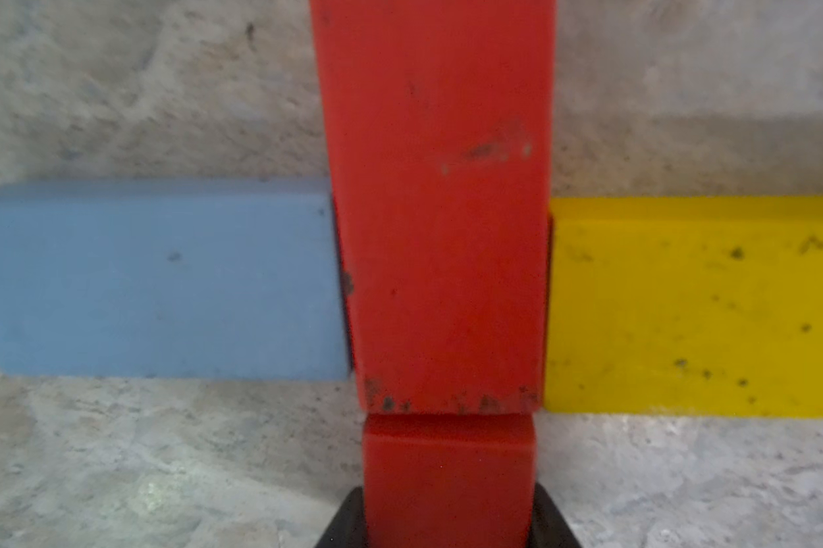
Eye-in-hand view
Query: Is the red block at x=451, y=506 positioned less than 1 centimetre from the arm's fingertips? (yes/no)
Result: No.
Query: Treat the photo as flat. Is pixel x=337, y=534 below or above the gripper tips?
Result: In the photo, pixel x=337, y=534 is below the gripper tips.
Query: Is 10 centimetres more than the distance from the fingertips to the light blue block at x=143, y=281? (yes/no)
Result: Yes.
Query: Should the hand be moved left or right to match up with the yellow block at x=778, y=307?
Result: Looks like right.
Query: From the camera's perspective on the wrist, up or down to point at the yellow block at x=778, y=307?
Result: Should be up.
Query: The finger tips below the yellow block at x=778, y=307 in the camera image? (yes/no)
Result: Yes.
